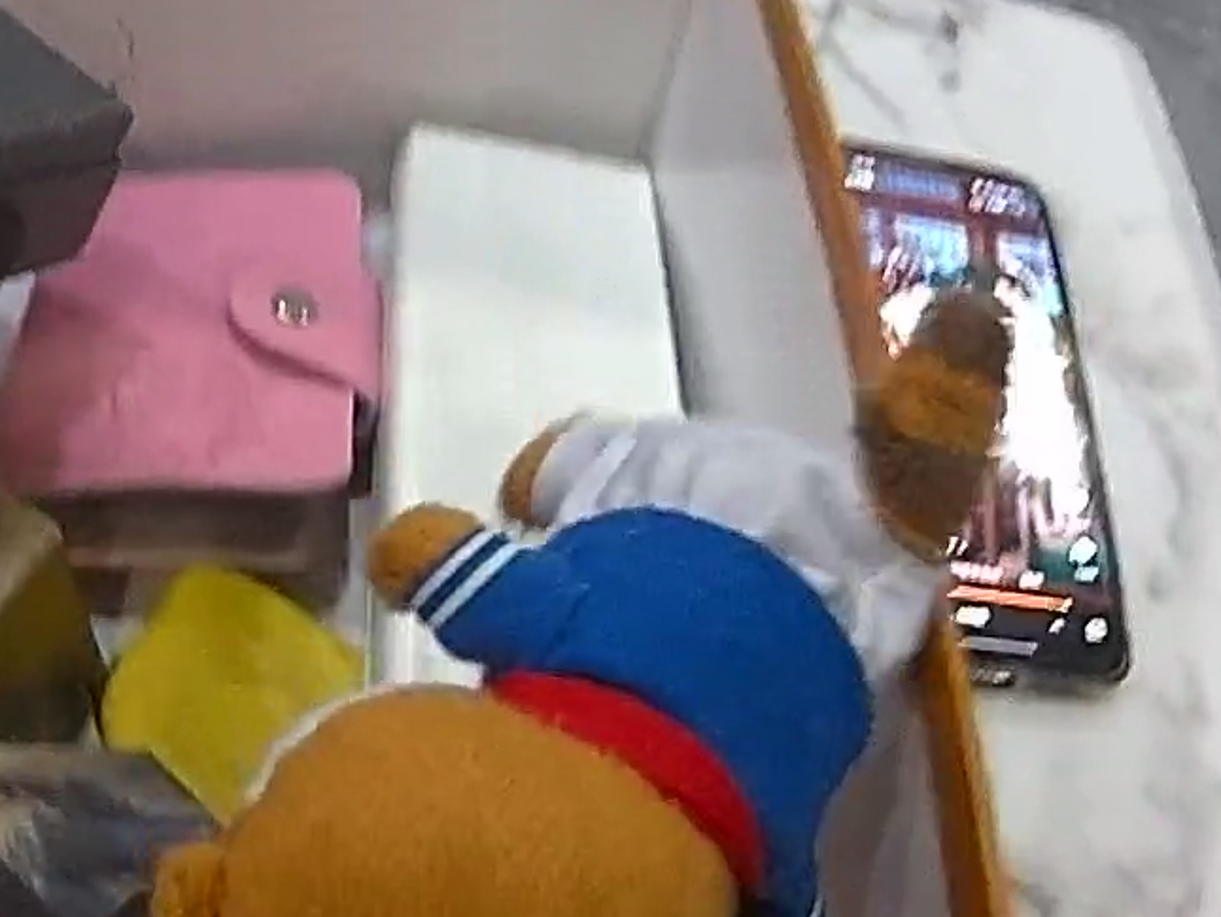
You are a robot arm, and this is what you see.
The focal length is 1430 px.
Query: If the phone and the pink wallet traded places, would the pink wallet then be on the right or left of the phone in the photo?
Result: Right
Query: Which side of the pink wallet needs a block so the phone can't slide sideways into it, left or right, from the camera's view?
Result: Right
